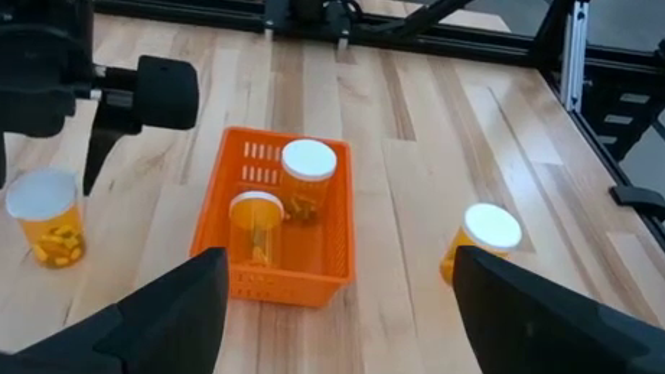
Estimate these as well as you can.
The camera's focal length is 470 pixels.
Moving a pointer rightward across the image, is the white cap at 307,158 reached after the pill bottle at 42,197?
yes
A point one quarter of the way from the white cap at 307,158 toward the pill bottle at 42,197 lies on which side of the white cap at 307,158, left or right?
left
